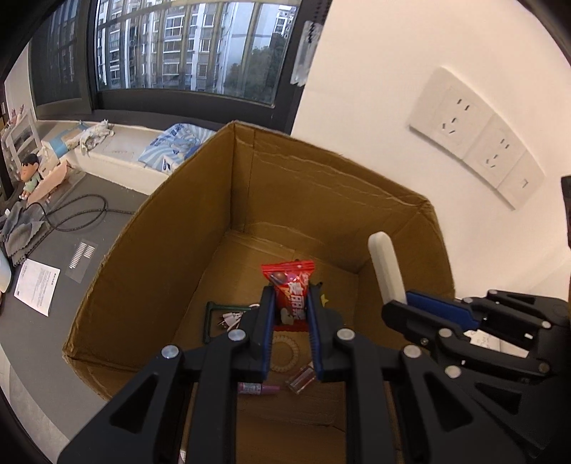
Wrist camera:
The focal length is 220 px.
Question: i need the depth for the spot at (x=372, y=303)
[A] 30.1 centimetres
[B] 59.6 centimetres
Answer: [A] 30.1 centimetres

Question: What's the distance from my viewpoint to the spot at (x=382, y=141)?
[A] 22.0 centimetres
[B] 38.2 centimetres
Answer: [A] 22.0 centimetres

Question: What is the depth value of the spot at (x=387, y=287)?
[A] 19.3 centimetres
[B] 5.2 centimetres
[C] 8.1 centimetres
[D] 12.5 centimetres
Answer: [D] 12.5 centimetres

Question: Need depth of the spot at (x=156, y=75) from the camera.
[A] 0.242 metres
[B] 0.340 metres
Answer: [B] 0.340 metres

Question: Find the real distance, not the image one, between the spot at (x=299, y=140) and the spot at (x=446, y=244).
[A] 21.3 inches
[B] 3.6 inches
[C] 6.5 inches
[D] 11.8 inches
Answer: [D] 11.8 inches

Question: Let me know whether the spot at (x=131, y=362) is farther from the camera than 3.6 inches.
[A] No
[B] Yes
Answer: [B] Yes

